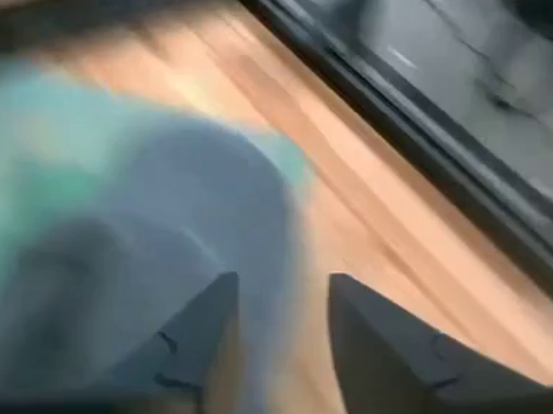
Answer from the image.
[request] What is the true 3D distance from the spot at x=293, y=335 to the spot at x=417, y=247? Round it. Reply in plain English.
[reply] The Euclidean distance from the spot at x=293, y=335 to the spot at x=417, y=247 measures 10 cm.
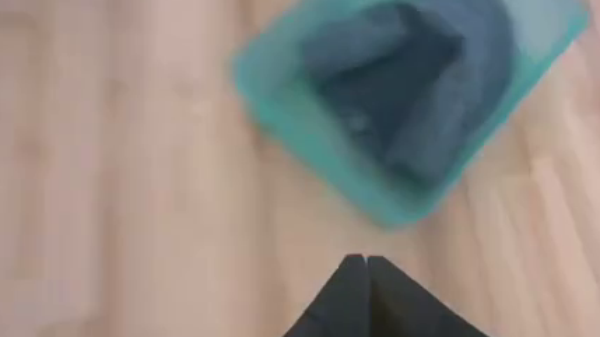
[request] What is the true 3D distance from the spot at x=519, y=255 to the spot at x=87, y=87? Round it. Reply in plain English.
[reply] The Euclidean distance from the spot at x=519, y=255 to the spot at x=87, y=87 measures 40 cm.
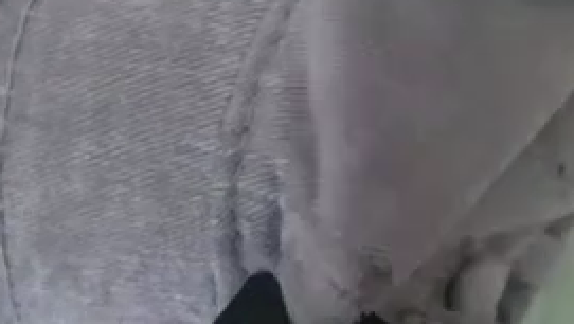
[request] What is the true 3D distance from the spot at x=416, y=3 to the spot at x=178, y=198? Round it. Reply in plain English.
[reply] The Euclidean distance from the spot at x=416, y=3 to the spot at x=178, y=198 measures 5 cm.
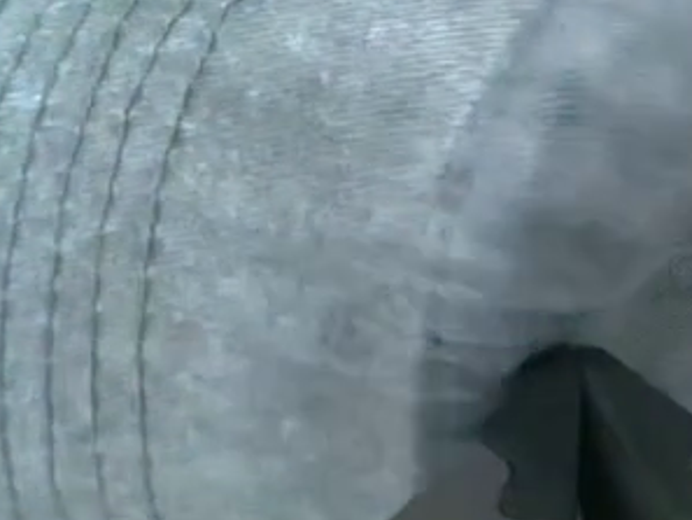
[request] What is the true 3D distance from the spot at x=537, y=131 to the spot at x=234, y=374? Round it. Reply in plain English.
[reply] The Euclidean distance from the spot at x=537, y=131 to the spot at x=234, y=374 measures 5 cm.
